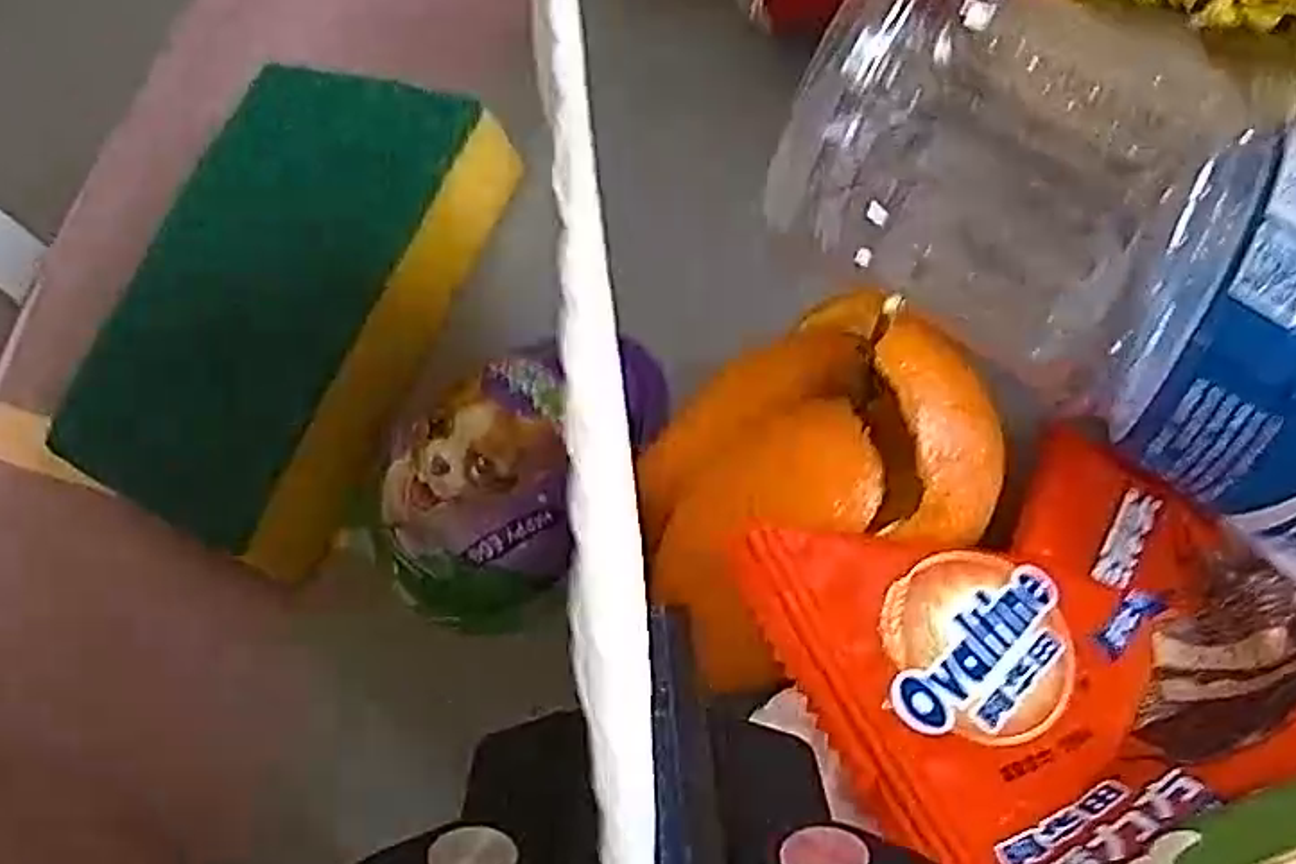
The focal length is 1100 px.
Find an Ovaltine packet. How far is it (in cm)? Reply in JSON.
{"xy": [1031, 665], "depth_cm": 14.8}
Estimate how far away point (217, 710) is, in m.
0.223
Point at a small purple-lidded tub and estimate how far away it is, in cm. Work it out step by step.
Position in the image: (475, 486)
Edges: (464, 379), (476, 630)
Span in pixels = √((476 - 464)² + (630 - 379)²) = 251 px
Physical span ≈ 5.0 cm
Distance from the camera = focal length × physical span / span in pixels = 1100 × 5.0 / 251 = 21.9 cm
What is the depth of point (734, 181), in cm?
24.5
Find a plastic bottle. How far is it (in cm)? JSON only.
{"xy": [1192, 271], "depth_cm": 14.3}
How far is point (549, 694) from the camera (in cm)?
20.7
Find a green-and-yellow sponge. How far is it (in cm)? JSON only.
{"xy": [278, 307], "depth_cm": 22.9}
